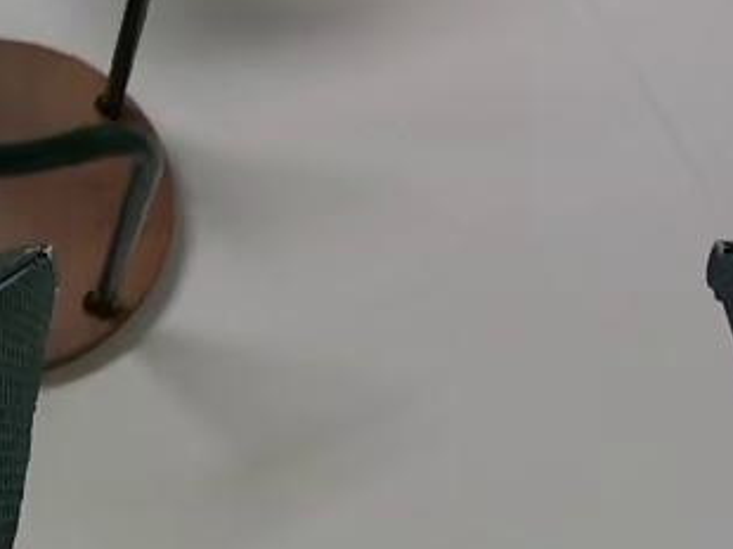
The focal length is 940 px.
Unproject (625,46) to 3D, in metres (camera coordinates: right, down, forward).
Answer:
(0.105, -0.094, 0.384)

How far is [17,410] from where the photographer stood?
89 millimetres

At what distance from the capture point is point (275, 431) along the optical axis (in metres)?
0.274

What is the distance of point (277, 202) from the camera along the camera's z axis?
0.974 ft

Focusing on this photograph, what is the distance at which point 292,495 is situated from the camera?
10.61 inches

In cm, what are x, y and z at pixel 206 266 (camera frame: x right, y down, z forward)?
(-4.9, -0.3, 28.2)

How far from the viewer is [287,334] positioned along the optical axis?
284mm

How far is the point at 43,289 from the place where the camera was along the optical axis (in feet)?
0.325

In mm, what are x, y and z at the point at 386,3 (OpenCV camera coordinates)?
(7, -103, 348)

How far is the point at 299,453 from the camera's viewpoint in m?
0.274

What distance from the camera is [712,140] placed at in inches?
14.99

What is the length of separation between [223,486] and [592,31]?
23.6cm

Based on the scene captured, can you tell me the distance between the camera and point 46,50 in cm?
27.5
